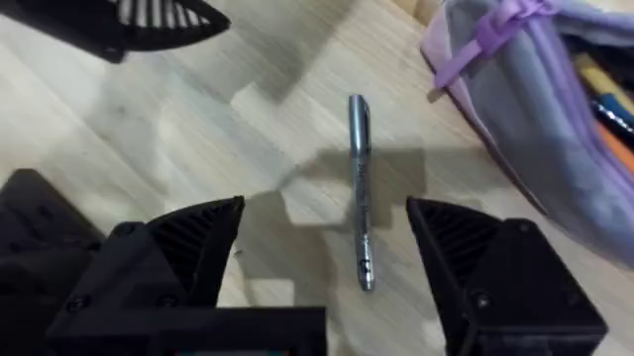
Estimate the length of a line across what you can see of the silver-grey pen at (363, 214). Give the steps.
Real size ~ 14.2 cm
Opposite edges: (358, 95), (367, 290)
Size in pixels = sqrt((367 - 358)**2 + (290 - 95)**2) = 195 px
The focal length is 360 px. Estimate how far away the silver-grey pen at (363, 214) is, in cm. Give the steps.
Distance = focal length * real size / size in pixels = 360 * 14.2 / 195 = 26.2 cm
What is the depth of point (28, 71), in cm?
31.0
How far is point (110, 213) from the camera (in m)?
0.30
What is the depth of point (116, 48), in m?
0.16
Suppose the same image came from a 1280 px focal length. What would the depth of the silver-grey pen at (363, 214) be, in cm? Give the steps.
Distance = focal length * real size / size in pixels = 1280 * 14.2 / 195 = 93.2 cm
